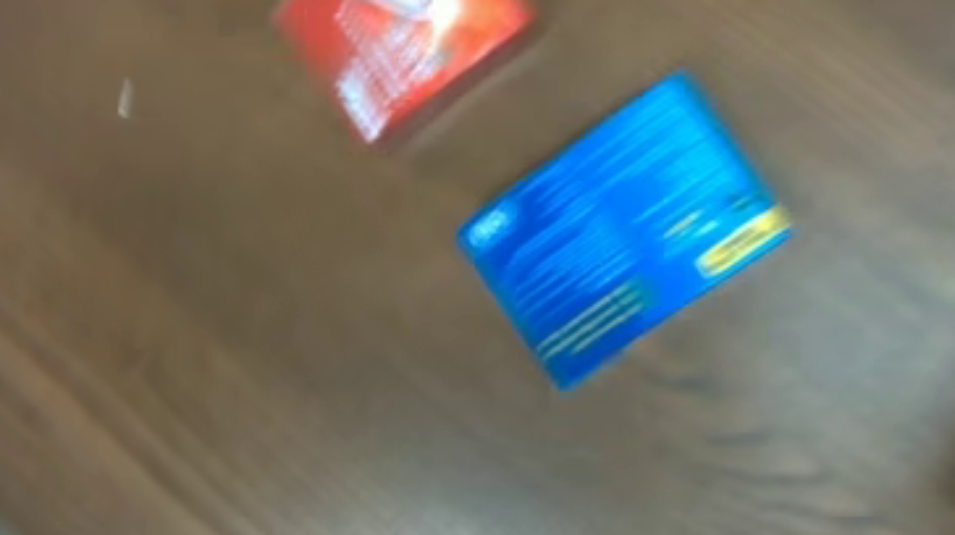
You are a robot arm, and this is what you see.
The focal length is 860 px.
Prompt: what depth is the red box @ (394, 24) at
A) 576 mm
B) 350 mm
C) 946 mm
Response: B

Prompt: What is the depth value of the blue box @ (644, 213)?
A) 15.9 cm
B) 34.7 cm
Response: B

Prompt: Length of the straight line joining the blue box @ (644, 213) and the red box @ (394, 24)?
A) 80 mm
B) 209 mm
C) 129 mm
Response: C

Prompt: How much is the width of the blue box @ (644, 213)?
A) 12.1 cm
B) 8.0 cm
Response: B

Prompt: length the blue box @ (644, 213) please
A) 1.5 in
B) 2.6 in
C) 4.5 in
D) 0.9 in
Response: C

